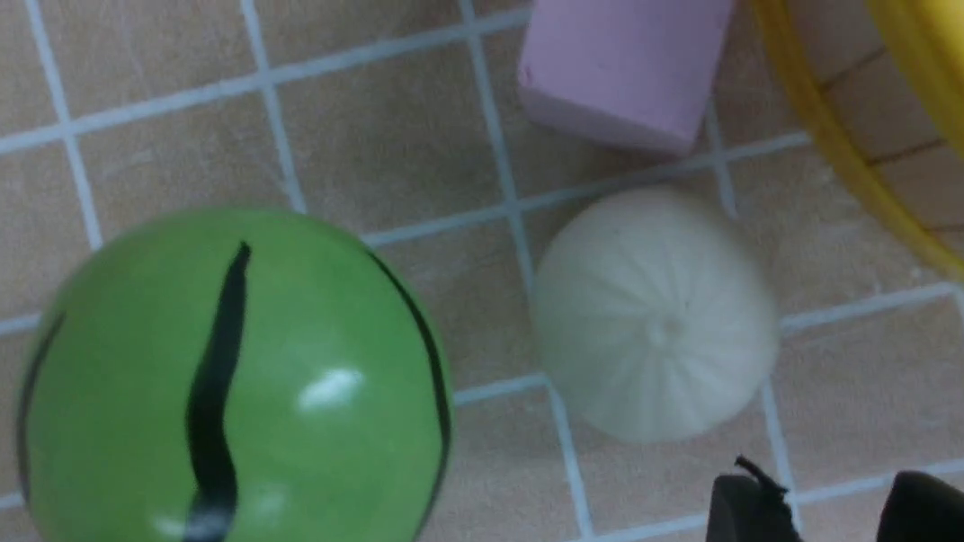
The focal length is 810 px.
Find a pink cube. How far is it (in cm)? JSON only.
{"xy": [621, 55], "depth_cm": 15.0}
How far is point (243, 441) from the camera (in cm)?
12.2
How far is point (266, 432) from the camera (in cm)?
12.3
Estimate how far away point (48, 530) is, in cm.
12.6
